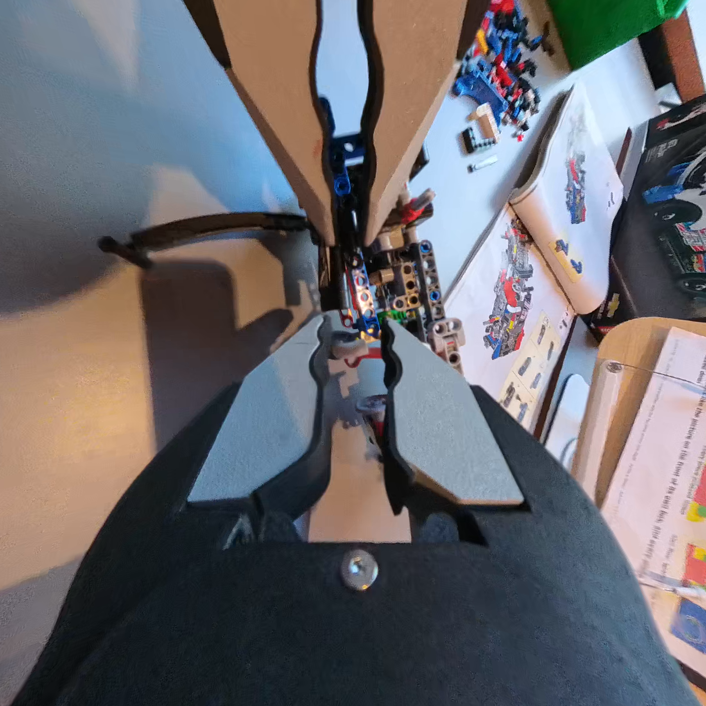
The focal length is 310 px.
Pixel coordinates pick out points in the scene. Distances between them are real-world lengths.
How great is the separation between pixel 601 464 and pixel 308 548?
1.205 ft

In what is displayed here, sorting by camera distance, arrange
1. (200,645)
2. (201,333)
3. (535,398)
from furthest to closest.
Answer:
(535,398)
(201,333)
(200,645)

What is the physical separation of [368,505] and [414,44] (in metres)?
0.270

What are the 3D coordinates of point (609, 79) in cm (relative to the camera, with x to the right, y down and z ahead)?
(40.3, -43.0, 48.6)

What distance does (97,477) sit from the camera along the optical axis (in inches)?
6.59

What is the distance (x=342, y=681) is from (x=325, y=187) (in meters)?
0.119

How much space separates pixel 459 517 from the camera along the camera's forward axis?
6.3 cm

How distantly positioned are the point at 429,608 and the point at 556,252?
419mm

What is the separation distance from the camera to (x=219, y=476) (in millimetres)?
68

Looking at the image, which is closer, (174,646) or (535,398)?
(174,646)

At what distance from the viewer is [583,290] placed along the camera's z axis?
0.391 meters

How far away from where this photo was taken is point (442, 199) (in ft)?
0.979

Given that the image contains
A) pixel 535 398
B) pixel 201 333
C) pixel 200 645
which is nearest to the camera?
pixel 200 645

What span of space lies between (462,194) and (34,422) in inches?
14.29

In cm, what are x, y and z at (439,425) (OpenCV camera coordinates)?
(2.2, 1.8, 8.1)

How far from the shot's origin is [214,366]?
19.6 cm

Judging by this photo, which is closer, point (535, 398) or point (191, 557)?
point (191, 557)

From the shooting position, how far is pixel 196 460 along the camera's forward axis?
7.2 centimetres

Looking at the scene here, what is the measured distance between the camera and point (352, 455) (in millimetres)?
249

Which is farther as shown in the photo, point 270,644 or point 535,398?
point 535,398

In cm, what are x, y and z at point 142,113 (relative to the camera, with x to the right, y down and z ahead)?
(-11.7, -13.4, 17.7)

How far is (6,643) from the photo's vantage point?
0.150 m

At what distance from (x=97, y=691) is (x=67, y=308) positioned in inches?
7.01
